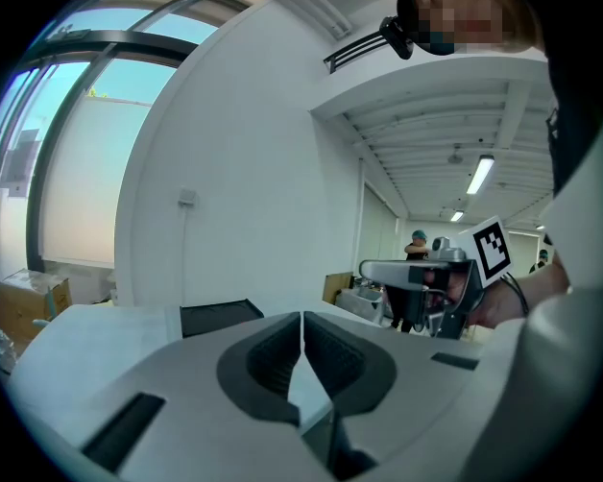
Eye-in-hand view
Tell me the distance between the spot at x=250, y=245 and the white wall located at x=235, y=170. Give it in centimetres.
48.5 centimetres
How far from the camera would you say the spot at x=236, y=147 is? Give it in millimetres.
781 millimetres
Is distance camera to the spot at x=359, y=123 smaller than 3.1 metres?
yes
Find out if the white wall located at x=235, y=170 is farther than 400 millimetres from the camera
yes
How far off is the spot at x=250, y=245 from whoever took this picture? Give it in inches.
36.3 inches
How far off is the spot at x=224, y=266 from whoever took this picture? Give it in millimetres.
815 millimetres
